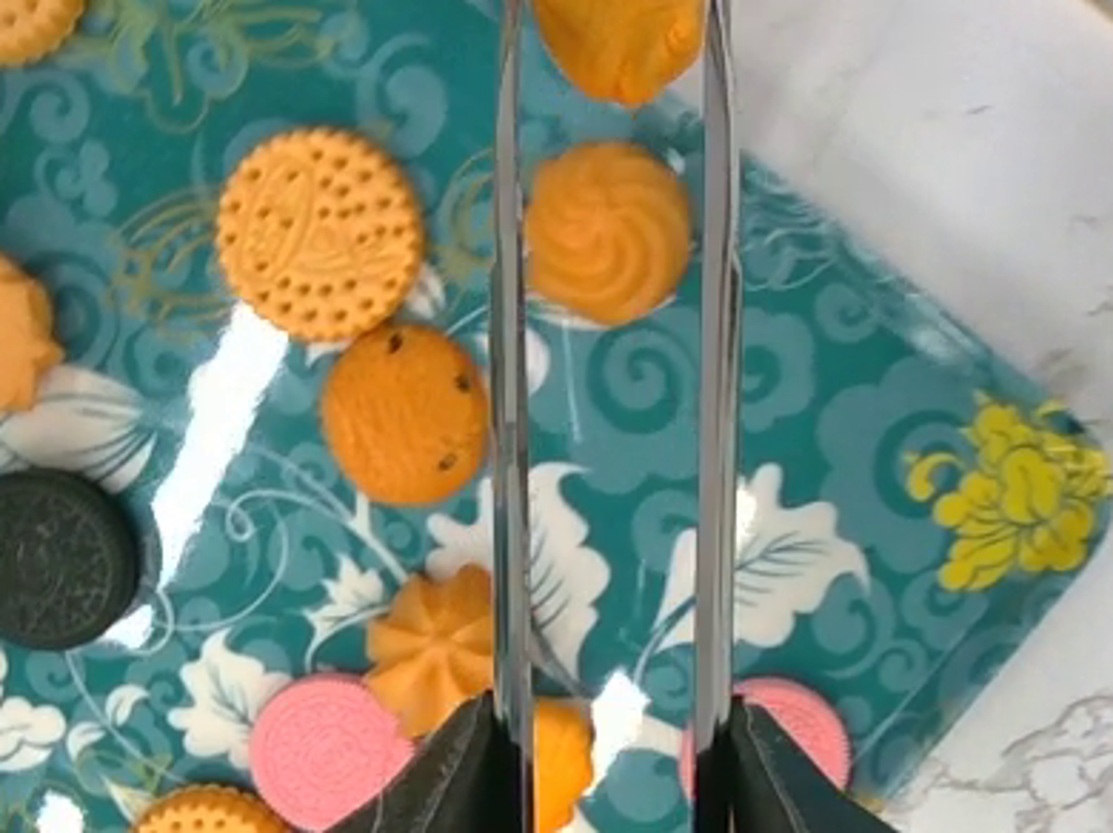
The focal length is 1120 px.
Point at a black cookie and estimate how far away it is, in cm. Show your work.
Pixel: (44, 557)
Edge pixels: (44, 472), (44, 648)
Apparent span = 648 - 472 = 176 px
Physical span ≈ 4.4 cm
Distance = focal length · physical span / apparent span = 1120 · 4.4 / 176 = 28.0 cm
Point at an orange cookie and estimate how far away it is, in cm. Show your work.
Pixel: (323, 241)
Edge pixels: (246, 158), (396, 307)
Apparent span = √((396 - 246)² + (307 - 158)²) = 211 px
Physical span ≈ 4.7 cm
Distance = focal length · physical span / apparent span = 1120 · 4.7 / 211 = 24.9 cm
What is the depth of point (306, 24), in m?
0.256
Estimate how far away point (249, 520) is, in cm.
28.2
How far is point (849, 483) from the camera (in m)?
0.281
